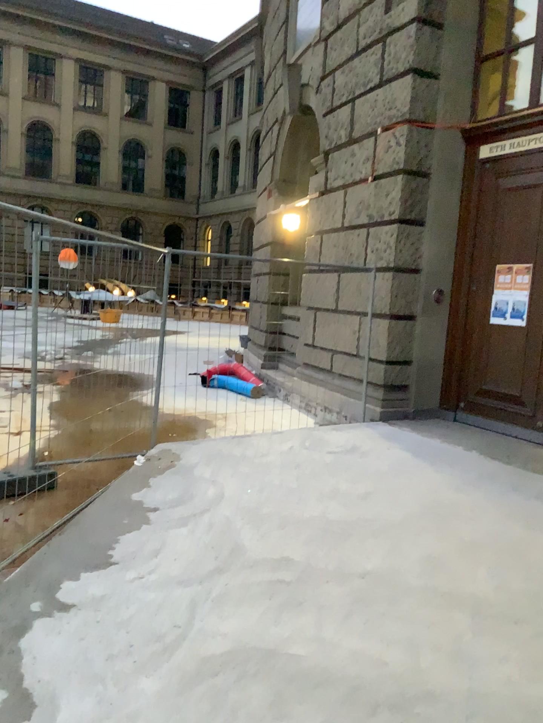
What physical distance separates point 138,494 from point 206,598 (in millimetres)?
1365

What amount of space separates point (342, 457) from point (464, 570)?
188cm

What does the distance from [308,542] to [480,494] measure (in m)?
1.53

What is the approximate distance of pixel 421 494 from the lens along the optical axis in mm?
4219

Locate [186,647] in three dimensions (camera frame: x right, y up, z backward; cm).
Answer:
(-34, -118, -241)

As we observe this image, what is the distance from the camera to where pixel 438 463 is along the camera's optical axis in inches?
192

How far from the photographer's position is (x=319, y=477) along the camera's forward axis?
4.49m

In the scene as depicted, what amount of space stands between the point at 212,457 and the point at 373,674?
270 centimetres

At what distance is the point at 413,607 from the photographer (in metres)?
2.79

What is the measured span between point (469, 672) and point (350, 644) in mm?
469

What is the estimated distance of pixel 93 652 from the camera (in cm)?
235

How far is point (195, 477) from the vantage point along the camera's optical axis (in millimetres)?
4371

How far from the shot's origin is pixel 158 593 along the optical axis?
2.80 meters

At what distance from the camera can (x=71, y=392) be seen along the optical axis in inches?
148

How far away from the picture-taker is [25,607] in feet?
8.63

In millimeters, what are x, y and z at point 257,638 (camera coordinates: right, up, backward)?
(-54, -1181, -2488)

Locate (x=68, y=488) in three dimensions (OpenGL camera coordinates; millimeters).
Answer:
(-1332, -889, -3951)
